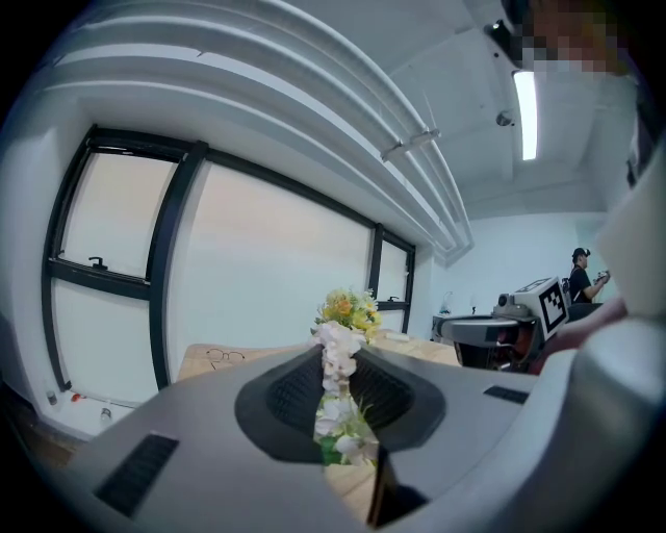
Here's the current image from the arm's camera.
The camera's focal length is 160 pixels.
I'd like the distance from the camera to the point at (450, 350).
About 79.2cm
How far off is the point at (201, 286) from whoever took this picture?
About 75.4cm
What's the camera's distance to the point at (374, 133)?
About 78.0cm
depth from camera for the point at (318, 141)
About 86.8cm
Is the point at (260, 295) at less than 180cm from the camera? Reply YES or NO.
YES
